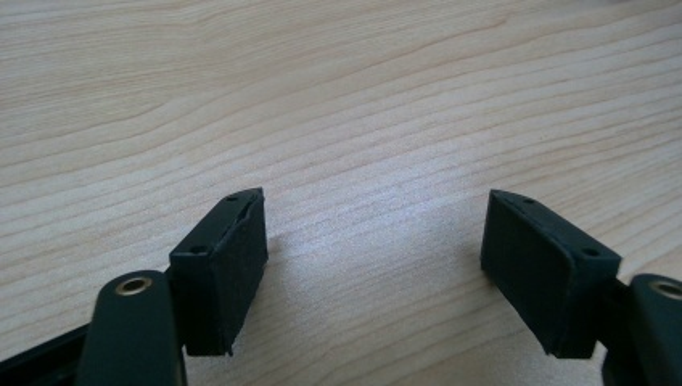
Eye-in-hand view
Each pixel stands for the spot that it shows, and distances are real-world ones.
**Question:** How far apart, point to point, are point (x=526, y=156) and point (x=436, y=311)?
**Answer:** about 2.6 inches

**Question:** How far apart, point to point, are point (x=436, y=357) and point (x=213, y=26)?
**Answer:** about 6.5 inches

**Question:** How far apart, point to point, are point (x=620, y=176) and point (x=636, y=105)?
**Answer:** about 1.5 inches

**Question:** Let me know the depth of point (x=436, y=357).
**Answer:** about 3.7 inches

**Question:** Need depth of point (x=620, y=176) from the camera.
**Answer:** about 4.8 inches

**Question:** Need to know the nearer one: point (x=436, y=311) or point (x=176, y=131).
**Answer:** point (x=436, y=311)

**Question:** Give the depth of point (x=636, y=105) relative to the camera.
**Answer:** about 5.4 inches

